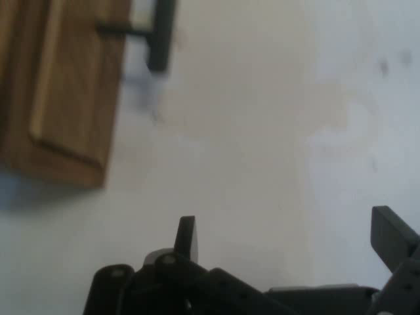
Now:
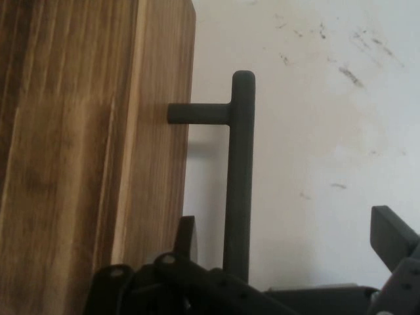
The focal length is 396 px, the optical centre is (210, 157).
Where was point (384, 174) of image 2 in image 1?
out of view
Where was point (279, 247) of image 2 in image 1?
[214, 32]
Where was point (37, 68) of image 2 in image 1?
out of view
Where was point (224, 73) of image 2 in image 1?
out of view
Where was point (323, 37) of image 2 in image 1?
out of view
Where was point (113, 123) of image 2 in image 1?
out of view
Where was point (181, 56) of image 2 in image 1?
out of view
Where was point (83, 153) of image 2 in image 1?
out of view
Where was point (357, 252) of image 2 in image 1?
[274, 38]
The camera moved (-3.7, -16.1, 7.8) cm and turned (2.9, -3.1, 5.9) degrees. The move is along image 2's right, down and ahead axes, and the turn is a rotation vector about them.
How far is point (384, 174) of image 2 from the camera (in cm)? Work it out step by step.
In image 1: out of view, so can't triangulate
Estimated depth ≈ 28.9 cm
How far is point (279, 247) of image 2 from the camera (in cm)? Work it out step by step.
In image 1: (214, 32)
Lens distortion: small
With the camera's turn undone = (214, 32) rotated by (-2.9, 3.1, -5.9) degrees = (224, 53)
Shift in y = 53 − 247 = -194 px
Pixels from centre = 53 − 157 = -104 px
Depth = (focal length × move down − pixels from centre × move ahead) / shift = (396 × (-16.1) − (-104) × 7.8) / (-194) = (-6375.6 − (-811.2)) / (-194) = -5564.4 / (-194) = 28.7 cm
